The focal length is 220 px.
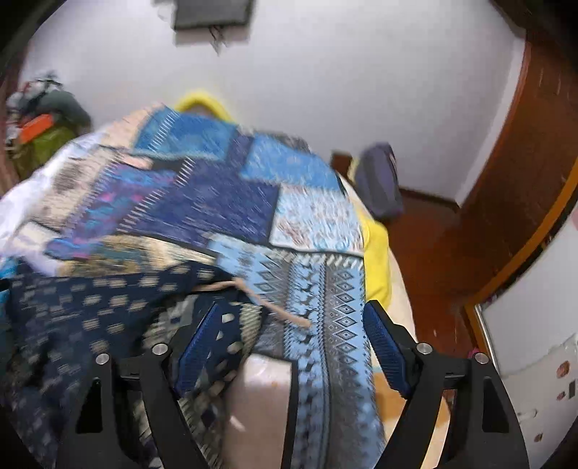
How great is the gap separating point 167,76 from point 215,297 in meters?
1.361

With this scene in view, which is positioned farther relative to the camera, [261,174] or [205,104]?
[205,104]

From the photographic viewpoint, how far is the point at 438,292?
0.992m

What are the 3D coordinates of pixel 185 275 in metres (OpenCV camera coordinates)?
(-0.096, 0.029, 0.186)

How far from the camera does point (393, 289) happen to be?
1.119 ft

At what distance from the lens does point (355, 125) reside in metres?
1.195

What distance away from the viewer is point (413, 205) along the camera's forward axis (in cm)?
152.7

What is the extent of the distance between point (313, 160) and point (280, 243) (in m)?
0.286

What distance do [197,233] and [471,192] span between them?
211.8 cm

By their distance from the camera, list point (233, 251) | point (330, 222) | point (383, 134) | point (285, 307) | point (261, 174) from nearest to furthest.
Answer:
point (285, 307), point (233, 251), point (330, 222), point (261, 174), point (383, 134)

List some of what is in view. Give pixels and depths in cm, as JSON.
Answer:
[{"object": "bed", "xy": [400, 318], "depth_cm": 31.1}]

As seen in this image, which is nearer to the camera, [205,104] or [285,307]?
[285,307]

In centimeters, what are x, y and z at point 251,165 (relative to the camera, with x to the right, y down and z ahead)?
(-8.1, -16.3, 43.7)

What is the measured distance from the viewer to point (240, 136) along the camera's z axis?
469 mm

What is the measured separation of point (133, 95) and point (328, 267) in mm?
1504

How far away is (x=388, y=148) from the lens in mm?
1201

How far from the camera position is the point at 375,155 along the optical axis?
1207mm

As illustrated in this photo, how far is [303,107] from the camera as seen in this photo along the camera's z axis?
43.70 inches
